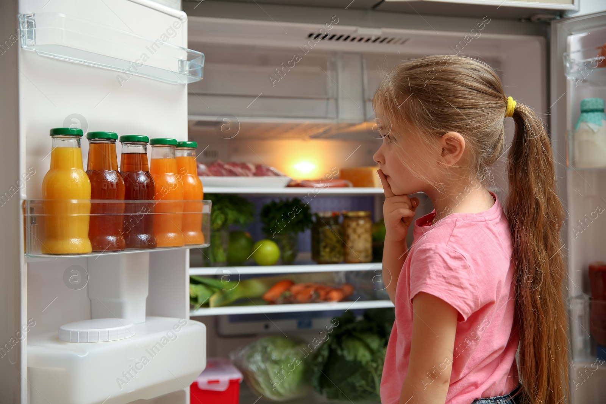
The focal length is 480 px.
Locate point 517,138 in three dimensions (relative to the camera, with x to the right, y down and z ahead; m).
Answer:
(0.39, -0.12, 0.88)

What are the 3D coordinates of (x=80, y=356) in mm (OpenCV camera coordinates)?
(-376, 261, 816)

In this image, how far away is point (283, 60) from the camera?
1626 millimetres

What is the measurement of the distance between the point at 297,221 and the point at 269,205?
0.12m

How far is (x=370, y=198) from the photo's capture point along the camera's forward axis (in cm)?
199

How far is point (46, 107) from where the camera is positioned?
33.4 inches

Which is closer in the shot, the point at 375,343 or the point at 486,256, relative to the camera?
the point at 486,256

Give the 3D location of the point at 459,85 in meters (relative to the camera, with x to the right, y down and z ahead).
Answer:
(0.25, -0.19, 0.78)

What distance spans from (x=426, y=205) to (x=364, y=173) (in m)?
0.35

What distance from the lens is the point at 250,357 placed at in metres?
1.69

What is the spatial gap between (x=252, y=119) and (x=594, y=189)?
1107 mm

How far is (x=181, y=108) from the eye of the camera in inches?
43.3

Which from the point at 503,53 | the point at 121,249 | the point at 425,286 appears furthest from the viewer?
the point at 503,53

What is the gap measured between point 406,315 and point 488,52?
4.10 ft

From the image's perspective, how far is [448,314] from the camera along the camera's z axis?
708 mm

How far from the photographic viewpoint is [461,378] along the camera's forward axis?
2.57 feet

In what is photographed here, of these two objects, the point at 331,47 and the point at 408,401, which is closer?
the point at 408,401

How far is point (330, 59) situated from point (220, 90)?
396 millimetres

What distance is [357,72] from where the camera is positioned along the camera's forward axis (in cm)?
168

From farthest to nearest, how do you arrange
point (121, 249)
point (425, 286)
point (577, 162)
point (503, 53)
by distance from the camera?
point (503, 53), point (577, 162), point (121, 249), point (425, 286)

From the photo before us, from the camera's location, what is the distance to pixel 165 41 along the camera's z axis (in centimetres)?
105

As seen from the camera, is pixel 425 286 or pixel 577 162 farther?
pixel 577 162

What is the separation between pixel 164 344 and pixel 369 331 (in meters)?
0.94
